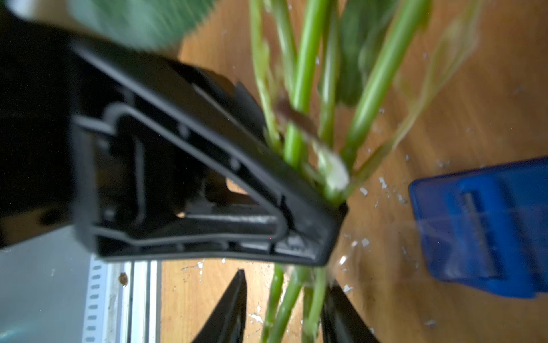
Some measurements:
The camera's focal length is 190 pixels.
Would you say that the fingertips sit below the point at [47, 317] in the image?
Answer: no
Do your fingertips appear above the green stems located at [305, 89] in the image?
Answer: no
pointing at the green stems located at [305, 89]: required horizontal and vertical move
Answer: right: 0.8 cm, up: 8.3 cm
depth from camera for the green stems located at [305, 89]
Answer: 5.3 cm
